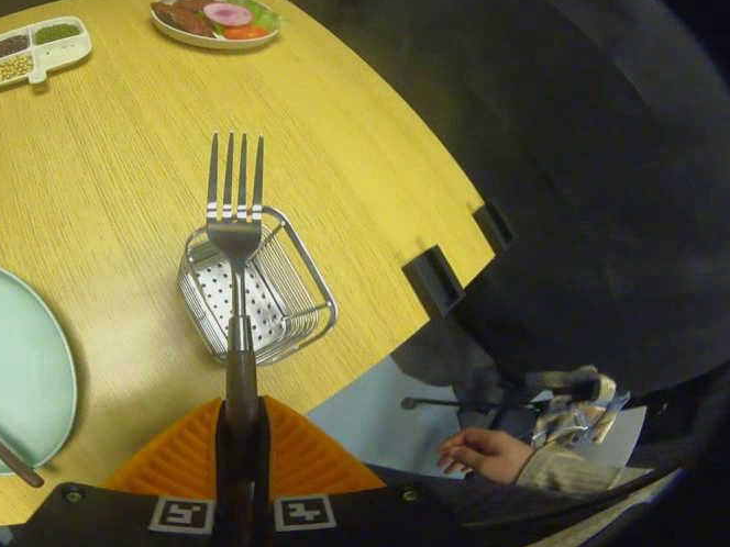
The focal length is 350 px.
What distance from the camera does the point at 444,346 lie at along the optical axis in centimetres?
117.8

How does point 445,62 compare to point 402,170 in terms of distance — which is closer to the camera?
point 402,170

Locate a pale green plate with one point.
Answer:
(7,326)

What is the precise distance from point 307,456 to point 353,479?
19 millimetres

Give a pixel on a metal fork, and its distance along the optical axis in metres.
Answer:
[236,238], 0.143 metres

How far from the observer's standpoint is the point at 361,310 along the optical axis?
1.207 feet

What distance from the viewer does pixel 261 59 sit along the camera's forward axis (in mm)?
421

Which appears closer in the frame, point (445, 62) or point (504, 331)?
point (445, 62)

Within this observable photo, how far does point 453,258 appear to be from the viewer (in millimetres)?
475

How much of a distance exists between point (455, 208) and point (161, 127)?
0.42 metres

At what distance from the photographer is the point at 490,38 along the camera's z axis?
0.51 metres

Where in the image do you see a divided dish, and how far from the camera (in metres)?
(34, 51), 0.210 metres

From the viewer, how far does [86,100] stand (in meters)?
0.26

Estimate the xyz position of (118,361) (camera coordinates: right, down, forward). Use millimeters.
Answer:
(-189, 87, 223)

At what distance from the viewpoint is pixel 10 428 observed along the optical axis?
0.458 ft

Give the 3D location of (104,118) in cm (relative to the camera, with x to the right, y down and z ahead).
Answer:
(-26.7, -19.8, 27.0)

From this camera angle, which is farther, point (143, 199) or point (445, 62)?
point (445, 62)

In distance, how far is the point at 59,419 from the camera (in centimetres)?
16.8

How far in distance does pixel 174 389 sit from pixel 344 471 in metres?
0.21

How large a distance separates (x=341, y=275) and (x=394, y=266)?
0.07 metres

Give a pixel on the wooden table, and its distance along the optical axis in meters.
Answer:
(106, 172), 0.259 meters

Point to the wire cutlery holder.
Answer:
(303, 293)
